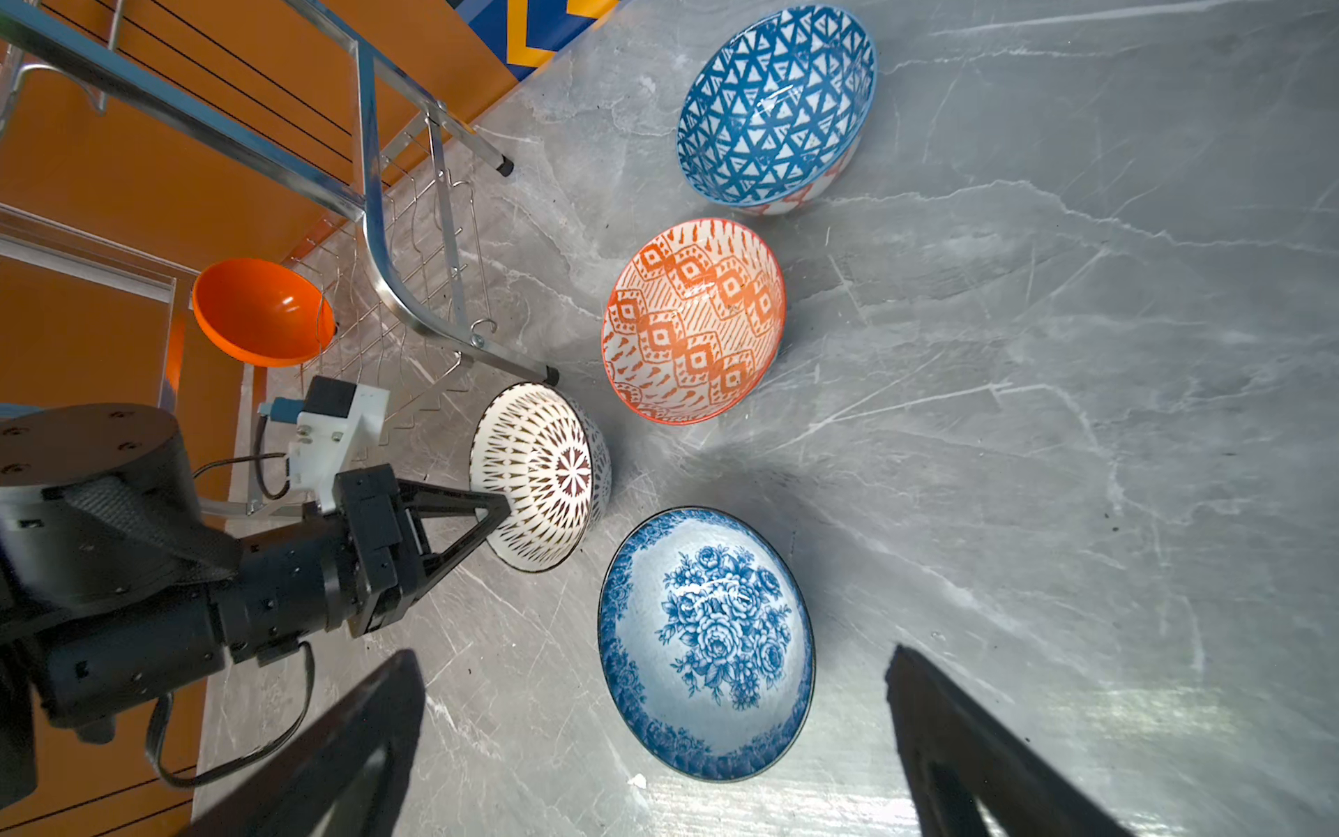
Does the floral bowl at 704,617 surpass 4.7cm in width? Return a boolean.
True

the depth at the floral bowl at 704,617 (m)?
0.284m

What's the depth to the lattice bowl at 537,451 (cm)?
34.4cm

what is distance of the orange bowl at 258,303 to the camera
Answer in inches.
19.0in

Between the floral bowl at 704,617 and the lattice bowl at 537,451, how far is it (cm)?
15.8cm

